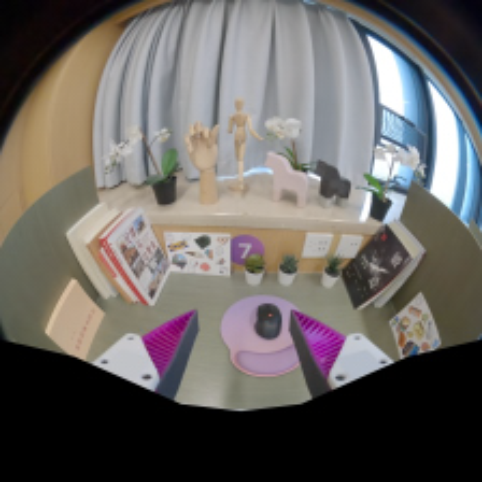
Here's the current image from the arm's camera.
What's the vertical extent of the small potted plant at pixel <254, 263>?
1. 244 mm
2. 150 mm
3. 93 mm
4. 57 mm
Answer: 3
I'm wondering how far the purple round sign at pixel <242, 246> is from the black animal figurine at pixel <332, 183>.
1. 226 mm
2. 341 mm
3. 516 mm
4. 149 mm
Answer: 2
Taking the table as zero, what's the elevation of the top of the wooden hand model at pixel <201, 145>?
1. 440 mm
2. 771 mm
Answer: 1
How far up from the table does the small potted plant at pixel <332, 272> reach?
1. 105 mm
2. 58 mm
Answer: 1
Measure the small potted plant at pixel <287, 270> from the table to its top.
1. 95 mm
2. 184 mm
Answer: 1
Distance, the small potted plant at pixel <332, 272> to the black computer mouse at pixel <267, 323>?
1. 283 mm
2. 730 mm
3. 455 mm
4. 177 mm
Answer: 1
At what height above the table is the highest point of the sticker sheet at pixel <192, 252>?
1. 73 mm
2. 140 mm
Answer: 2
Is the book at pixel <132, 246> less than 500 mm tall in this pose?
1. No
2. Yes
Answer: 2
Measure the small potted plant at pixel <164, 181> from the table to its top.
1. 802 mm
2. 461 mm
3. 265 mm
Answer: 2
